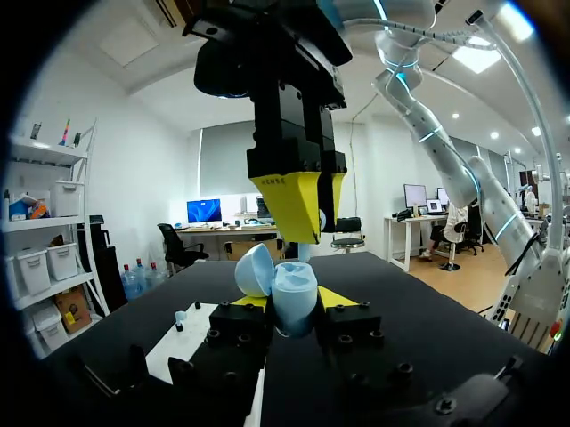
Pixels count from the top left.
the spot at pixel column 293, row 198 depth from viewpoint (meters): 0.07
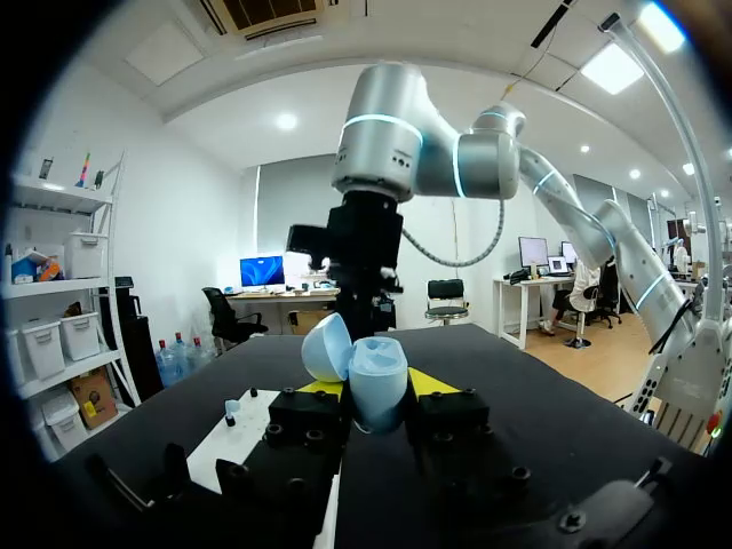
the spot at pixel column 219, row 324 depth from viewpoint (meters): 1.94
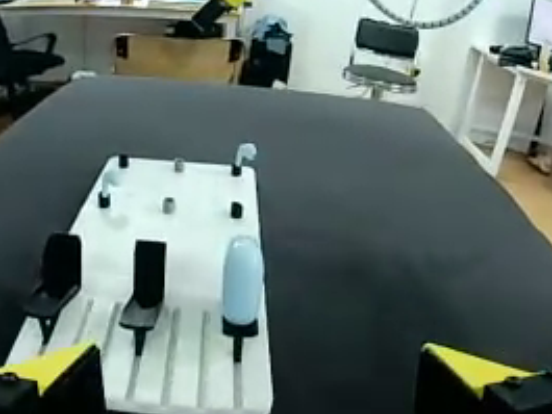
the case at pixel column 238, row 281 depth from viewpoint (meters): 0.25
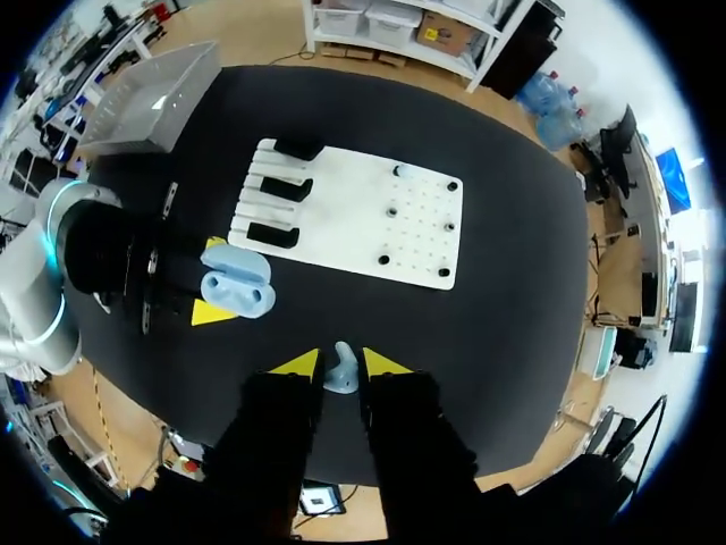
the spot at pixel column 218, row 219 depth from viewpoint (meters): 0.29
